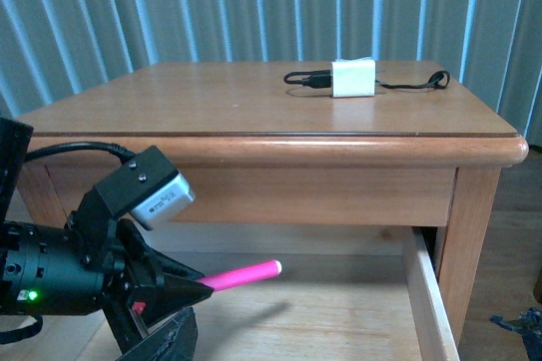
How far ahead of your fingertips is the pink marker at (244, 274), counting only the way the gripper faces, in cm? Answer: 20.6
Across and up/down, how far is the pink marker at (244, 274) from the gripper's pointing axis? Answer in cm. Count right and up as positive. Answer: [-7.5, -14.1]
